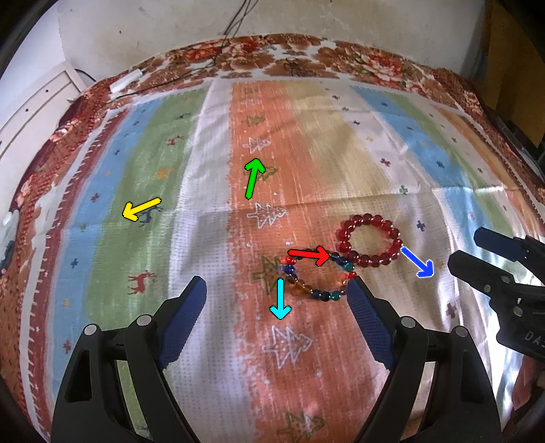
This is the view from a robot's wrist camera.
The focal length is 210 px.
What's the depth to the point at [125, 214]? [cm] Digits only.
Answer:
22.3
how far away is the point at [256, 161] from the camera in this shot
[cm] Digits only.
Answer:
27.9
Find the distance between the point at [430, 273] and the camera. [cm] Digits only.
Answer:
18.9
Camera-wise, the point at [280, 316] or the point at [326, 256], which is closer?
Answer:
point at [280, 316]
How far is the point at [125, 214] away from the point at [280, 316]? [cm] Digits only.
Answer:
22.8
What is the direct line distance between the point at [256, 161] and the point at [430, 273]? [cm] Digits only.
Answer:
26.6
